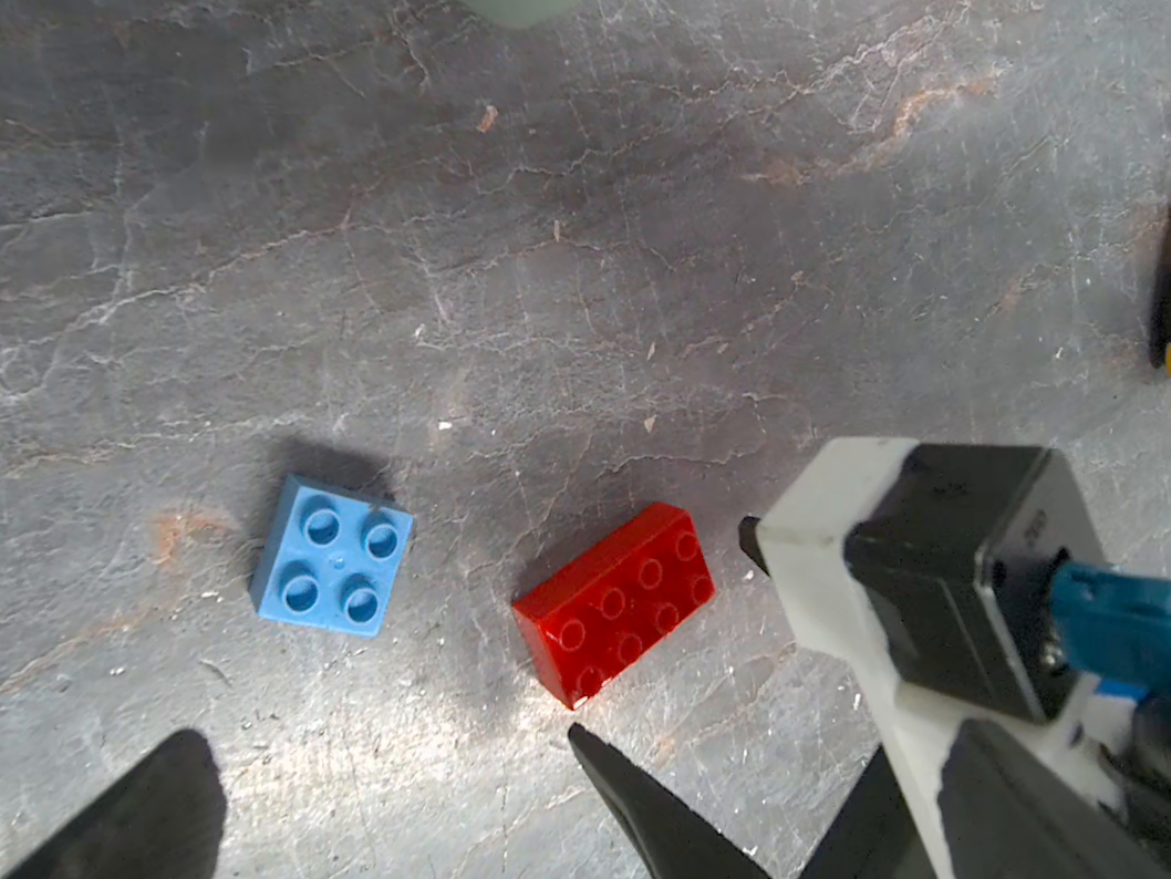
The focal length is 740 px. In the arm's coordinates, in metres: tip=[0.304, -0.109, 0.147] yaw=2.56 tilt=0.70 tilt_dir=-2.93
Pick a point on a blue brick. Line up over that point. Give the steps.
Blue brick: pixel (332, 558)
Going straight down, the gripper lands at: (347, 568)
Error right in the image ≈ -0.004 m
Error up in the image ≈ 0.004 m
Image right, in the arm's axes = (cos(yaw), sin(yaw)) = (cos(2.56), sin(2.56)) = (-0.836, 0.549)
Image up, in the arm's axes = (-sin(yaw), cos(yaw)) = (-0.549, -0.836)
Move = error right * image right + error up * image up = -0.004 * (-0.836, 0.549) + 0.004 * (-0.549, -0.836) = (0.001, -0.006) m
New position = tip + move = (0.304, -0.109) + (0.001, -0.006) = (0.305, -0.115) m
Distance to move = sqrt(0.001^2 + (-0.006)^2) = 0.006 m
Already lined up (within 0.02 m)? 0.006 < 0.02, so yes
